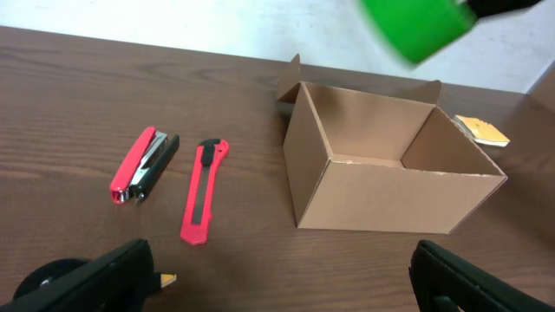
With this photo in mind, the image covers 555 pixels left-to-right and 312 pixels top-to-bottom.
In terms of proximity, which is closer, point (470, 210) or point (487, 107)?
point (470, 210)

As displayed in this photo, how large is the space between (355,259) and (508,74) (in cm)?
84.7

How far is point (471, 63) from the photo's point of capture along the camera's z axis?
2.429 feet

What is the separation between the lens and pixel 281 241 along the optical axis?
0.27 meters

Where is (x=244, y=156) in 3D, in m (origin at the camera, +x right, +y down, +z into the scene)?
(-0.044, 0.000, 0.357)

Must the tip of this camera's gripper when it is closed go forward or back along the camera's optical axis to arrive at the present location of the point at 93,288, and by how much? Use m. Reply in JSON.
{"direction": "back", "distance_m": 0.028}

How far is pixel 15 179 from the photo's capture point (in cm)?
25.8

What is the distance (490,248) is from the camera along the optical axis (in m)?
0.33

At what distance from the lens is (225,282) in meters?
0.23

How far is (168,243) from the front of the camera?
9.67 inches

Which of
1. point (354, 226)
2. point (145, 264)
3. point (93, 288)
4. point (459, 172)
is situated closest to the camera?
point (93, 288)

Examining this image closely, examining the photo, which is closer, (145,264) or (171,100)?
(145,264)

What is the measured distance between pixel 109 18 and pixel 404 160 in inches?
21.70

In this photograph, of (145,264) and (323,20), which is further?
(323,20)

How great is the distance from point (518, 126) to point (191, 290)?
782mm

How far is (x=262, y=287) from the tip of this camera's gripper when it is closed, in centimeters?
16.1

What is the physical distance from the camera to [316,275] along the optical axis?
25.5cm

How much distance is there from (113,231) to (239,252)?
0.365ft

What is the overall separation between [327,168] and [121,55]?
0.43 meters

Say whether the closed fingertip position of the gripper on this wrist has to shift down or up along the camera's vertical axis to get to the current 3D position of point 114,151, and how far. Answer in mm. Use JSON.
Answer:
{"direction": "up", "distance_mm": 40}

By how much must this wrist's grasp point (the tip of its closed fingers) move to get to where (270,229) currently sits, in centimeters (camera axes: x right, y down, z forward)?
(-0.8, 3.9, 18.7)

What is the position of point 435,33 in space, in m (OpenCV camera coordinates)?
(0.106, -0.084, 0.190)

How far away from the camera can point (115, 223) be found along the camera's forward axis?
0.817 ft

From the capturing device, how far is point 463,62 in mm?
732

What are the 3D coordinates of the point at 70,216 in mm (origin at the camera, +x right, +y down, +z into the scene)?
(-184, 52, 244)

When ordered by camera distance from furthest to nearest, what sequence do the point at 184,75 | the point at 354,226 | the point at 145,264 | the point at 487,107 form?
the point at 487,107
the point at 184,75
the point at 354,226
the point at 145,264

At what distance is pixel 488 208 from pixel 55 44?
71.0 cm
